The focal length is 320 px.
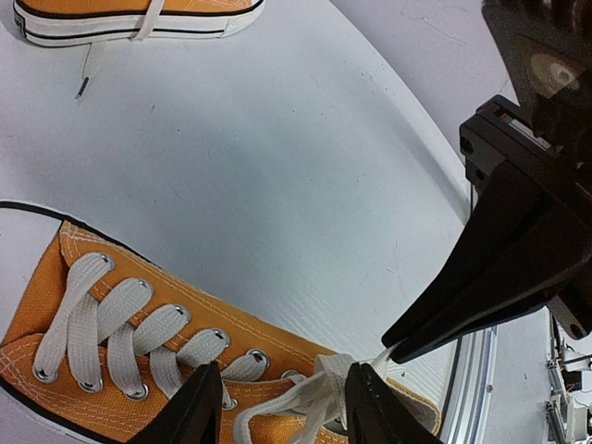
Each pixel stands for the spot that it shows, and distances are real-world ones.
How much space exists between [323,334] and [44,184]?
19.6 centimetres

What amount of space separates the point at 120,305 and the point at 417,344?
0.339ft

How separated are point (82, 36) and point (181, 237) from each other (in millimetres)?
160

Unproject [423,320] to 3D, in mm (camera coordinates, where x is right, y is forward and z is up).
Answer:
(47, 99, -36)

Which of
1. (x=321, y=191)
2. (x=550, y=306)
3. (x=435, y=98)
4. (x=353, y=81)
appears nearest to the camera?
(x=550, y=306)

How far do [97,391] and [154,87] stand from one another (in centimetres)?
19.2

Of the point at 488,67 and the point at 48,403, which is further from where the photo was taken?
the point at 488,67

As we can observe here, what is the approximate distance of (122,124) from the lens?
0.173 metres

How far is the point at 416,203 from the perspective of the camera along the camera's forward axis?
36.6 centimetres

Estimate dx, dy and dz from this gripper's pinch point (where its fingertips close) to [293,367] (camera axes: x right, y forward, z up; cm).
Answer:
(0.2, 2.0, -0.8)

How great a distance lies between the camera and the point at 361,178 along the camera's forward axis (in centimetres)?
30.7

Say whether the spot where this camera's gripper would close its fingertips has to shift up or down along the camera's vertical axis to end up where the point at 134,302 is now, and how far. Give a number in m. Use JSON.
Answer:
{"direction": "up", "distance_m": 0.022}

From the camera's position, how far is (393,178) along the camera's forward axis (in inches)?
13.86

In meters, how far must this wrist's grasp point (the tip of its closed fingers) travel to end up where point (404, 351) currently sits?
0.042

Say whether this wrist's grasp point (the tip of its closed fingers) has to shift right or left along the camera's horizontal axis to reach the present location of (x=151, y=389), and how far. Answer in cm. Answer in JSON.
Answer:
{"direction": "left", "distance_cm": 5.0}

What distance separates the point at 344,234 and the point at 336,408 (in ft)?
0.579

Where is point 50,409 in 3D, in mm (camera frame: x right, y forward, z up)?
(-87, 77, -70)

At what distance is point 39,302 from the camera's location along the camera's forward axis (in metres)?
0.081

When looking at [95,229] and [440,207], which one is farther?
[440,207]

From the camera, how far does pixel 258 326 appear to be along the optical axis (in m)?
0.124

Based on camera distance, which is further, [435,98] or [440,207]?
[435,98]

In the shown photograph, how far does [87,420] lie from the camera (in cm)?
8.3

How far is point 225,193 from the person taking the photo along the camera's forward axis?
0.203 meters

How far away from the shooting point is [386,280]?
0.270 metres

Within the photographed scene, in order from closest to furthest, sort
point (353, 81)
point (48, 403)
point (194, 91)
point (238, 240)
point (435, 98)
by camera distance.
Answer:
point (48, 403)
point (238, 240)
point (194, 91)
point (353, 81)
point (435, 98)

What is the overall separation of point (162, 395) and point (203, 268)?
0.280ft

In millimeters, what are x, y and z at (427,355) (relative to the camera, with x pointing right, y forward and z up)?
(139, 271, -138)
